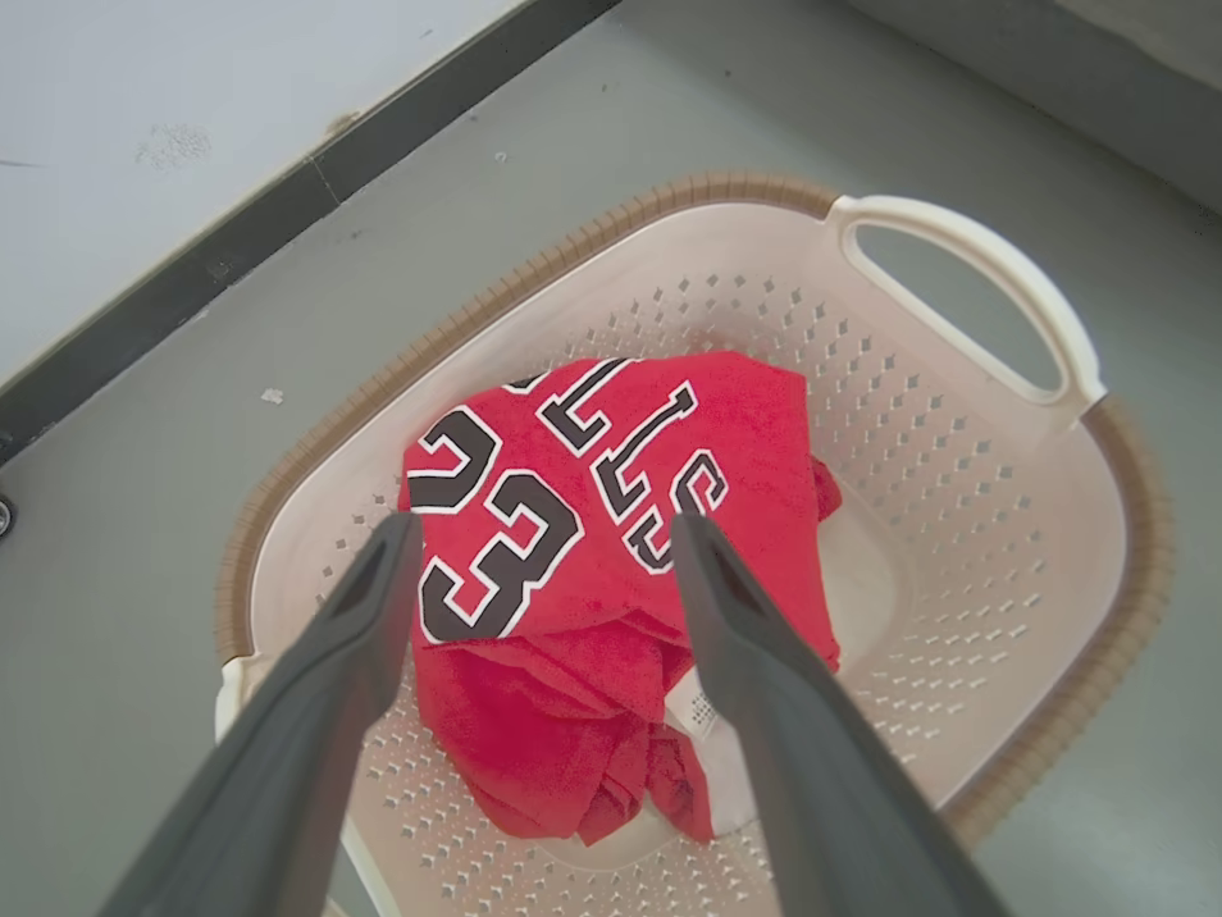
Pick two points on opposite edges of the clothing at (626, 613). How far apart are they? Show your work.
True span ≈ 19.7 cm
Opposite edges: (612, 358), (637, 810)
Span in the image = √((637 - 612)² + (810 - 358)²) = 453 px
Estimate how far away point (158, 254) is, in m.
0.44
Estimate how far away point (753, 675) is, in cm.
7.2
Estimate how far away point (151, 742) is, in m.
0.37
